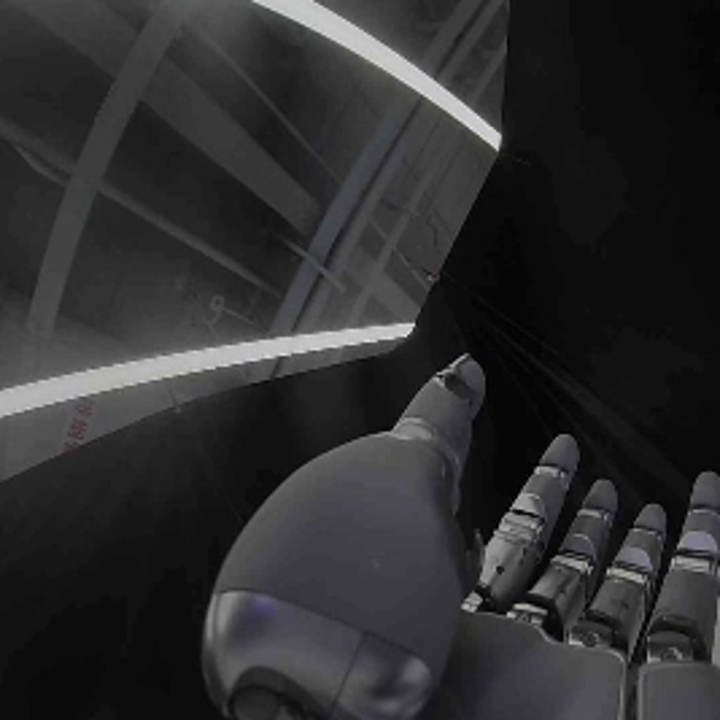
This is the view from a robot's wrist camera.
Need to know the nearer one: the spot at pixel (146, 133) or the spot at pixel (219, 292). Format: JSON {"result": "spot at pixel (146, 133)"}
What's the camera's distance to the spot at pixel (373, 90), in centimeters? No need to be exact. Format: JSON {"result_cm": 224}
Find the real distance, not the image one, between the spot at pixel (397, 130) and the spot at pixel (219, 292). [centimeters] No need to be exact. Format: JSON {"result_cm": 154}
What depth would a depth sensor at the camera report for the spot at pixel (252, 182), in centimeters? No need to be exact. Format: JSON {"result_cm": 223}
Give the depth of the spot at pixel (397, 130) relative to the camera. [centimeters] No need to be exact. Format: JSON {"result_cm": 243}
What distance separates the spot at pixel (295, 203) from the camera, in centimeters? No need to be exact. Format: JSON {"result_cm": 241}
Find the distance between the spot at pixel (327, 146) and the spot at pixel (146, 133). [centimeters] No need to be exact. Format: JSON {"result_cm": 113}
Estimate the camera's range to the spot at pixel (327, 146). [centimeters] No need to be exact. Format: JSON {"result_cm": 231}
